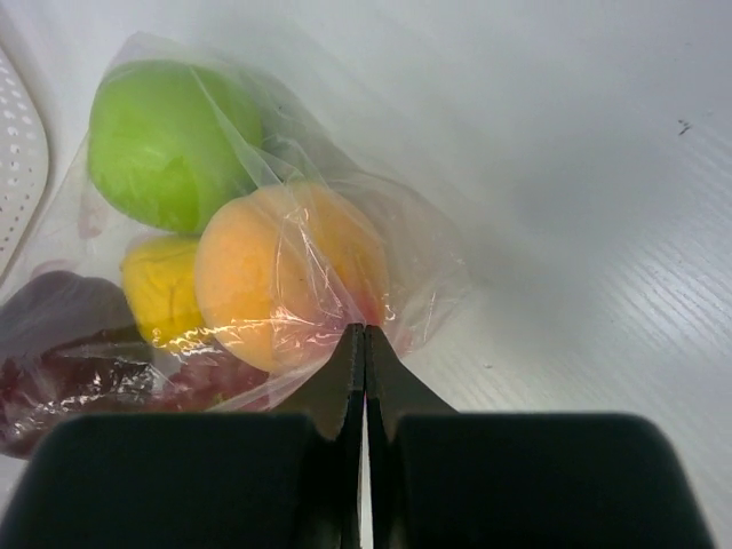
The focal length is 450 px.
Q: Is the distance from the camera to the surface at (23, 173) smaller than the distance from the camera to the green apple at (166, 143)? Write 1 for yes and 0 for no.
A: 0
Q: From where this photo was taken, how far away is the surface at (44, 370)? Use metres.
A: 0.213 m.
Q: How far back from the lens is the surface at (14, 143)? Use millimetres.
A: 297 mm.
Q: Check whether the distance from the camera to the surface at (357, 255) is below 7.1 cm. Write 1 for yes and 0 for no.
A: 0
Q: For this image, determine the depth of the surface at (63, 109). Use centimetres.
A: 32.1 cm.
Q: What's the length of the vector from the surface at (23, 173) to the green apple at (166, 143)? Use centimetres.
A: 19.6 cm.
